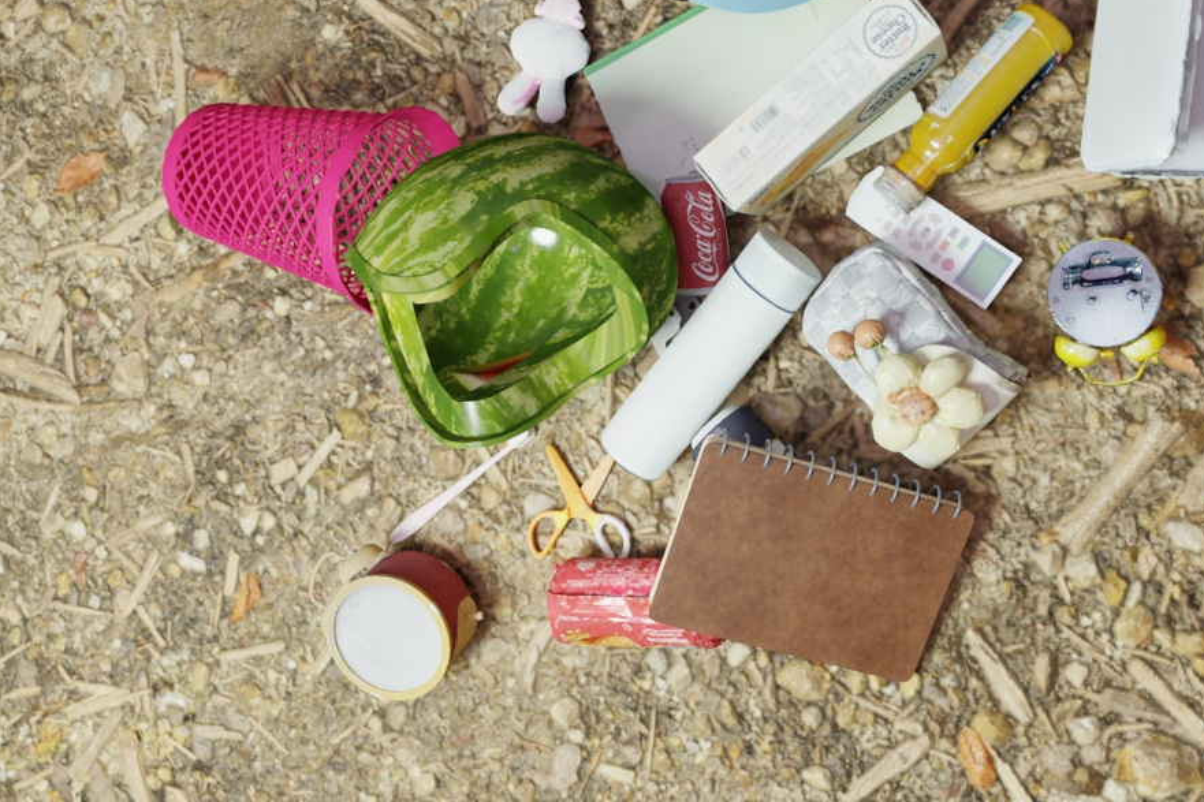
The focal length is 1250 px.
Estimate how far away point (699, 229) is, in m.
1.031
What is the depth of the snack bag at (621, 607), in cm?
106.3
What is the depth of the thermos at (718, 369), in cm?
104.4
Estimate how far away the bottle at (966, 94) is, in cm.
99.1
